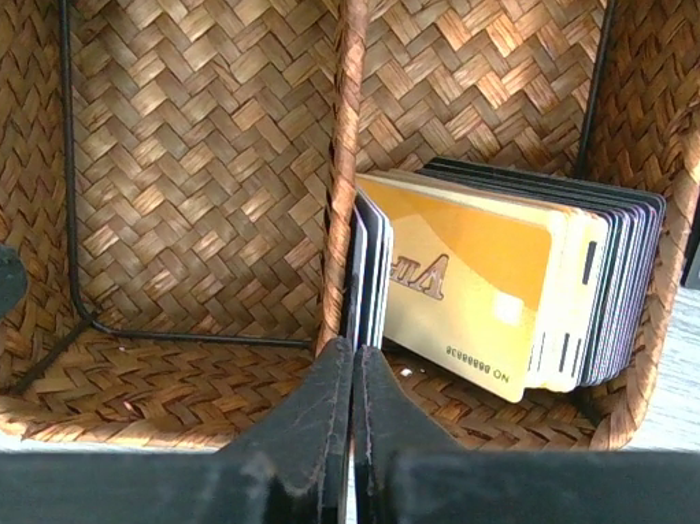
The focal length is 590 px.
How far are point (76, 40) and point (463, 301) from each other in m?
0.16

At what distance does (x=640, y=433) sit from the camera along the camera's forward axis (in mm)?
263

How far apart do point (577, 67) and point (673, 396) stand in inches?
5.94

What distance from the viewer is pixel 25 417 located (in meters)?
0.16

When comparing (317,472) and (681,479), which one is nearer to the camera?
(681,479)

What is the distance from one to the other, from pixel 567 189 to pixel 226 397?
0.12 meters

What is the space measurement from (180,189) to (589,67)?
0.517 feet

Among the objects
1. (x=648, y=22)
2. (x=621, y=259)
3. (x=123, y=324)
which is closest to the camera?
(x=621, y=259)

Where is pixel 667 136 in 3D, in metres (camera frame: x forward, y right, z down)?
(0.165, 0.089, -0.035)

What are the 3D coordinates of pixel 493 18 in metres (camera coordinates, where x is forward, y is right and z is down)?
(0.213, 0.051, -0.087)

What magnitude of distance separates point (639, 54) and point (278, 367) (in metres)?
0.16

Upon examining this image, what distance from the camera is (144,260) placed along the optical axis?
228mm

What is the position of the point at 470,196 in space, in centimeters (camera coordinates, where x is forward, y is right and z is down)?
(18.0, 3.7, -2.0)

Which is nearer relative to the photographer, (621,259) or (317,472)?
(317,472)

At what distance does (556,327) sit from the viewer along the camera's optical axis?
16.9 cm

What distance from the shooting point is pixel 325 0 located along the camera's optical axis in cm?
20.8

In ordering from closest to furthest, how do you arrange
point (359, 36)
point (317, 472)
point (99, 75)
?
point (317, 472) → point (359, 36) → point (99, 75)

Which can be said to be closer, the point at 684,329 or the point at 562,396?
the point at 562,396

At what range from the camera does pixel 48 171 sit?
20.1cm

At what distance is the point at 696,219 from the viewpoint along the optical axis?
0.662 ft

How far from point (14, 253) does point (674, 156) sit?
167 millimetres

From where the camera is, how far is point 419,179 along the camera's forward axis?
203mm

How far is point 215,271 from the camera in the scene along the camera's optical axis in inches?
9.07
